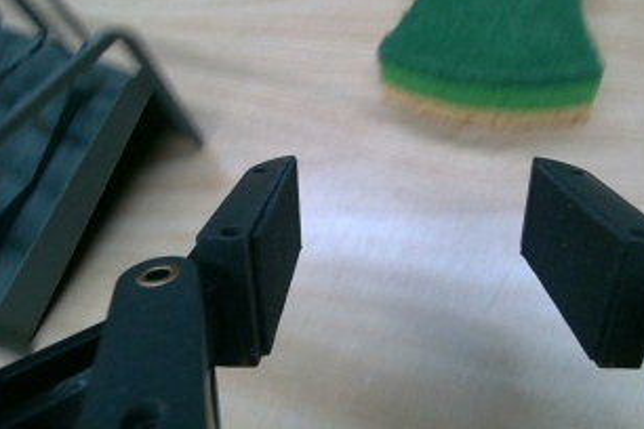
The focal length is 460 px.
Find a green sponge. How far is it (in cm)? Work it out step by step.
Position in the image: (493, 24)
Opposite edges: (396, 26), (586, 26)
Apparent span = 586 - 396 = 190 px
True span ≈ 6.6 cm
Distance = focal length · true span / apparent span = 460 · 6.6 / 190 = 16.0 cm
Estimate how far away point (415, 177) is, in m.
0.16
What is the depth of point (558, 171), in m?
0.09
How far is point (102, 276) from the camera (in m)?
0.16
